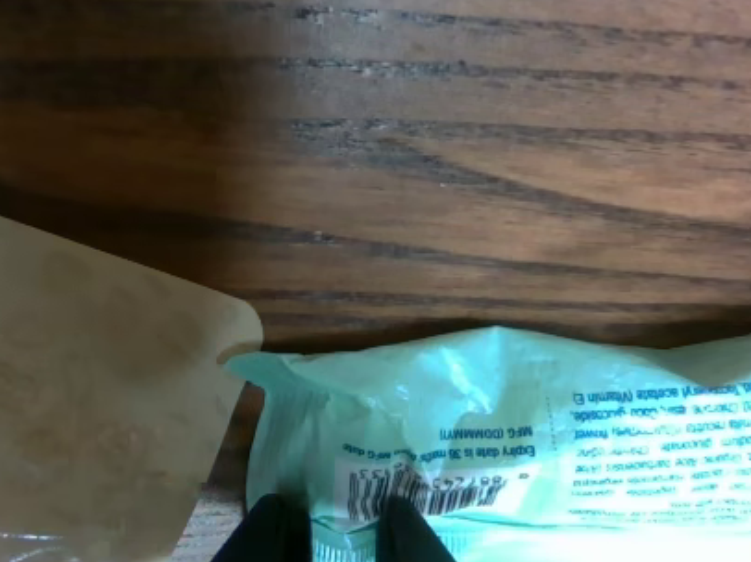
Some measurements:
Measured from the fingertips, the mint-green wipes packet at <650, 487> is 4.9 centimeters away.
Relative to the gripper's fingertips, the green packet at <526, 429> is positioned 2.9 centimeters right, 1.9 centimeters up and 0.0 centimeters forward.
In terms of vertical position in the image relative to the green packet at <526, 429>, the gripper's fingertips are further down.
